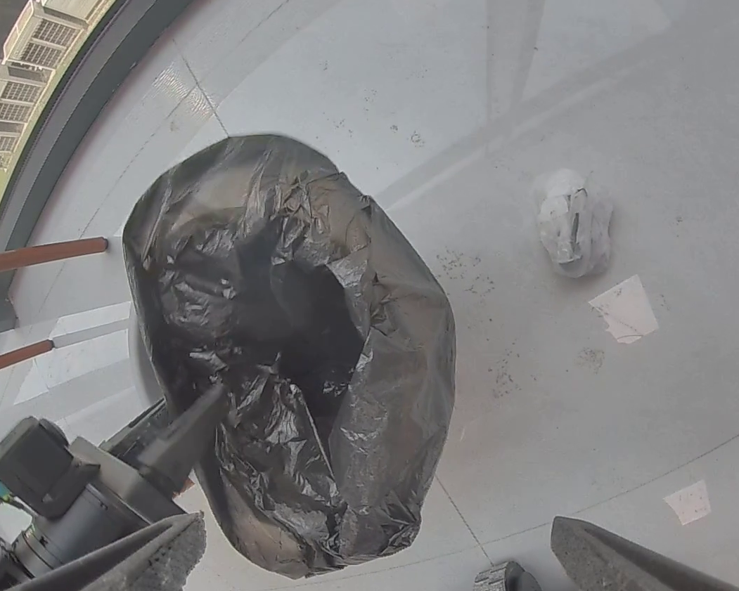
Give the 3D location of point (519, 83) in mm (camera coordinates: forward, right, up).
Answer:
(358, 159, 234)

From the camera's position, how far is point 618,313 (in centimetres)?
35.7

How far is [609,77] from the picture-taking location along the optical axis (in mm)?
326

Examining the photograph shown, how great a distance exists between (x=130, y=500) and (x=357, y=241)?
0.18 metres

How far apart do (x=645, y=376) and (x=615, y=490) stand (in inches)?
6.38

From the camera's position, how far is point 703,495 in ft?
1.09

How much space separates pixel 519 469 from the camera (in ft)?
1.35

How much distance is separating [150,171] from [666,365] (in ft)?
2.48

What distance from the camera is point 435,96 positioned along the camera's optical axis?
38.6 centimetres

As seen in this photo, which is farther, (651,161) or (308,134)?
(308,134)

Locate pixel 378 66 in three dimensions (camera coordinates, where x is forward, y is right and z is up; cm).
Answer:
(39.9, 0.9, 27.0)

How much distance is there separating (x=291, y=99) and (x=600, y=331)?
46.0 cm

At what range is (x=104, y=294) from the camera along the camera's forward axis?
58.5 centimetres

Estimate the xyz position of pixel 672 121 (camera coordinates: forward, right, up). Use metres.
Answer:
(0.310, 0.324, 0.201)

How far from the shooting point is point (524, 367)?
0.40 meters

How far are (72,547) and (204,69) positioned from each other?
56.8cm

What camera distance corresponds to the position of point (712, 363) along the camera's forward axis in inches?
12.72

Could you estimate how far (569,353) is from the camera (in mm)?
379

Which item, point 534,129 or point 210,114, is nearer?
point 534,129

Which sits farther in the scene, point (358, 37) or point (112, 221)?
point (112, 221)

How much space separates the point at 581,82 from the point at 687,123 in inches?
5.00
